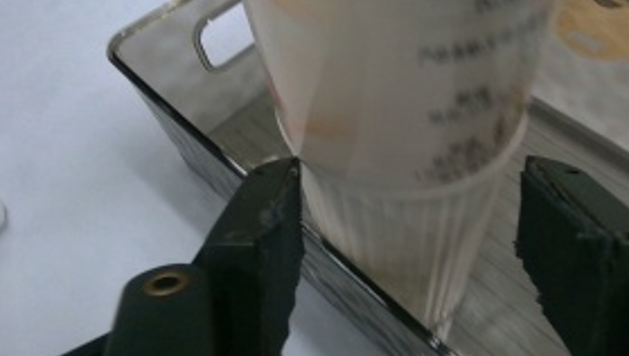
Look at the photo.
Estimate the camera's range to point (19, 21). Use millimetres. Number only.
336
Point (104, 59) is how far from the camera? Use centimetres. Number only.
30.6
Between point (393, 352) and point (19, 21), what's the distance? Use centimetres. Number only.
31.7
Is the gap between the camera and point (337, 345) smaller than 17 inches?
yep
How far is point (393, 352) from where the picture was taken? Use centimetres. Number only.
17.3
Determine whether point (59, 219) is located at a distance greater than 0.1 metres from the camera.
yep
